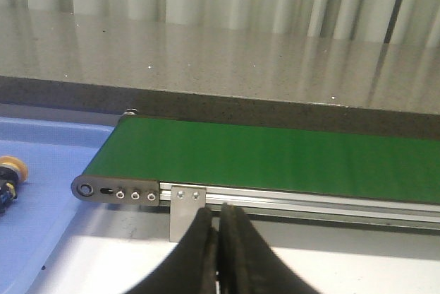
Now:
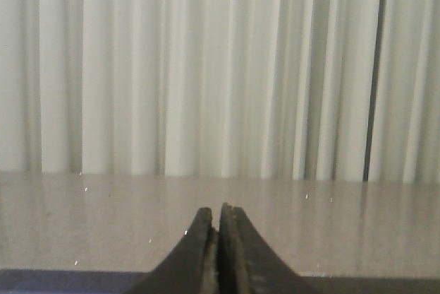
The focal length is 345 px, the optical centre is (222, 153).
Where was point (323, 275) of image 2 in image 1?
[338, 105]
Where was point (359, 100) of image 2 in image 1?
out of view
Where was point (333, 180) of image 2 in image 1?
[351, 40]
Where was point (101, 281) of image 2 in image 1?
[95, 95]
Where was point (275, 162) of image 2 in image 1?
[290, 15]
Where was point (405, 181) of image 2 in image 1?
[428, 45]
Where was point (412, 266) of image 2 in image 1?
[434, 105]
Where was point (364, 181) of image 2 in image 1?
[386, 43]
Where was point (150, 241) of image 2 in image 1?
[149, 67]
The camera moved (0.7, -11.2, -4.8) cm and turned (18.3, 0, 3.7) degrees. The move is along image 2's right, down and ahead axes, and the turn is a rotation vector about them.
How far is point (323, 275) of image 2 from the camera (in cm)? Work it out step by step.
Match in image 1: (338, 105)
Lens distortion: small
Corrected for the turn = (338, 105) rotated by (-18.3, 0, -3.7) degrees = (339, 209)
Disparity in y = 209 - 275 = -66 px
Pixels from centre = 209 - 153 = 56 px
Depth = (focal length * move down - pixels from centre * move ahead) / disparity = (345 * (-11.2) - 56 * (-4.8)) / (-66) = (-3864 - (-268.8)) / (-66) = -3595.2 / (-66) = 54.5 cm
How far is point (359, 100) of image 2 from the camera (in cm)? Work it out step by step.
Match in image 1: out of view, so can't triangulate
Depth: about 116.3 cm
